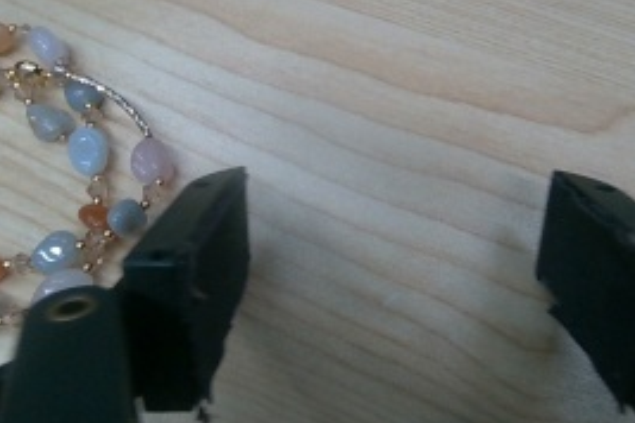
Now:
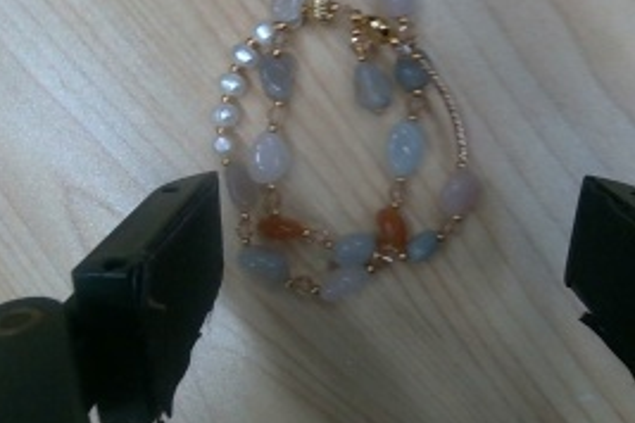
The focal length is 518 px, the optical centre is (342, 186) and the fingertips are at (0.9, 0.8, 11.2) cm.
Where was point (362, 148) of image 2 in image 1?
[60, 175]
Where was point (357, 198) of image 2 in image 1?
[65, 217]
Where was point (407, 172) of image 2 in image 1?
[100, 169]
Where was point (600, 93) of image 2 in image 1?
[260, 47]
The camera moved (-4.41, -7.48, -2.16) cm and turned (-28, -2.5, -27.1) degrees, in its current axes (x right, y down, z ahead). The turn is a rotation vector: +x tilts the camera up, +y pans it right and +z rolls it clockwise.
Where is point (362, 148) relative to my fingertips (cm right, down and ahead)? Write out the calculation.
Same point in image 1: (60, 175)
Lens distortion: small
With the camera's turn undone = (60, 175) rotated by (28, 2.5, 27.1) degrees = (141, -249)
Shift in y = -249 - 148 = -397 px
Pixels from centre = -249 - 186 = -435 px
Depth = (focal length * move down - pixels from centre * move ahead) / shift = (518 * (-7.48) - (-435) * (-2.16)) / (-397) = (-3874.64 - 939.6) / (-397) = -4814.24 / (-397) = 12.1 cm
Right of the camera = (x - centre x) * depth / focal length = (362 - 342) * 12.1 / 518 = 0.5 cm
Down from the camera = (y - centre y) * depth / focal length = (148 - 186) * 12.1 / 518 = -0.9 cm
Offset = (right, down, depth) - fingertips = (0.5, -0.9, 12.1) - (0.9, 0.8, 11.2) = (-0.4, -1.7, 0.9) cm
Would closing now pinch that exact spot? maybe
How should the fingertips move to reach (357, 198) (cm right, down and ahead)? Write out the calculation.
Same point in image 1: (65, 217)
Lens distortion: small
With the camera's turn undone = (65, 217) rotated by (28, 2.5, 27.1) degrees = (134, -190)
Shift in y = -190 - 198 = -388 px
Pixels from centre = -190 - 186 = -376 px
Depth = (focal length * move down - pixels from centre * move ahead) / shift = (518 * (-7.48) - (-376) * (-2.16)) / (-388) = (-3874.64 - 812.16) / (-388) = -4686.8 / (-388) = 12.1 cm
Right of the camera = (x - centre x) * depth / focal length = (357 - 342) * 12.1 / 518 = 0.4 cm
Down from the camera = (y - centre y) * depth / focal length = (198 - 186) * 12.1 / 518 = 0.3 cm
Offset = (right, down, depth) - fingertips = (0.4, 0.3, 12.1) - (0.9, 0.8, 11.2) = (-0.5, -0.5, 0.9) cm
Would closing now pinch that exact spot? maybe
